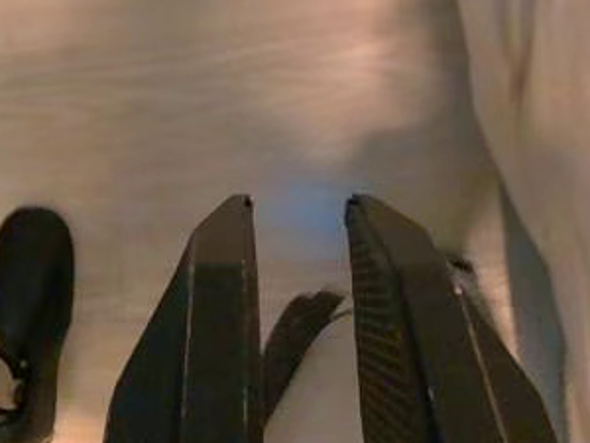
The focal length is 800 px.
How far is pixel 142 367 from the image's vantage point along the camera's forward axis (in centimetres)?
7.5

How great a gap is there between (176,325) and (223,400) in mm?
11

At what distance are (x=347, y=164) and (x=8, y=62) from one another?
29.0cm

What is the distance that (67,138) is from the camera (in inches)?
24.73

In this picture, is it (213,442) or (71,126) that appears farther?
(71,126)

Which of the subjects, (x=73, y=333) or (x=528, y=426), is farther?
(x=73, y=333)

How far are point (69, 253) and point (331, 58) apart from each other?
25.4 cm

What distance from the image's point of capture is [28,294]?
0.59 metres

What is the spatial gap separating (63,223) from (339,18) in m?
0.27

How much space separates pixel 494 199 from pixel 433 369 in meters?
0.52

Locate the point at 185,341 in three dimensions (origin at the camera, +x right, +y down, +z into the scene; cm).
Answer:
(-1.0, 1.1, 7.6)

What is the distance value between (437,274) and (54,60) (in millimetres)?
591

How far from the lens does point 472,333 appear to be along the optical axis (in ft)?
0.27

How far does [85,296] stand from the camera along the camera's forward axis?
64.0 centimetres

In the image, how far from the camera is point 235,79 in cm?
60.7

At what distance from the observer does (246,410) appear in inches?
2.77

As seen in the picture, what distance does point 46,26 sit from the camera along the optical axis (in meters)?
0.62

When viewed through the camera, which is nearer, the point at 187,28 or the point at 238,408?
the point at 238,408

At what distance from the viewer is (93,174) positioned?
631mm

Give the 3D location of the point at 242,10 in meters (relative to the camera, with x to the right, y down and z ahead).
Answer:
(-0.041, -0.164, 0.601)

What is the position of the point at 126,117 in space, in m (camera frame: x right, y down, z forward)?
(-0.135, -0.084, 0.622)
